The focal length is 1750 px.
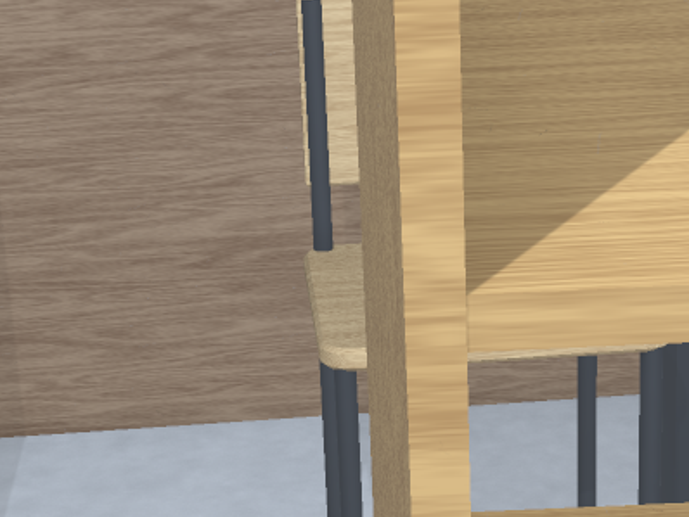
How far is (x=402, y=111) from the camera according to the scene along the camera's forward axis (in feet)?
0.71

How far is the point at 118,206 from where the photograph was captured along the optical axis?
2933mm

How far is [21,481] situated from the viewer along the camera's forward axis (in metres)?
2.88

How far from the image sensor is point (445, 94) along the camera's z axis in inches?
8.53

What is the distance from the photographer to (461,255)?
224 millimetres

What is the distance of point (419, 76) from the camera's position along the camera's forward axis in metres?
0.22
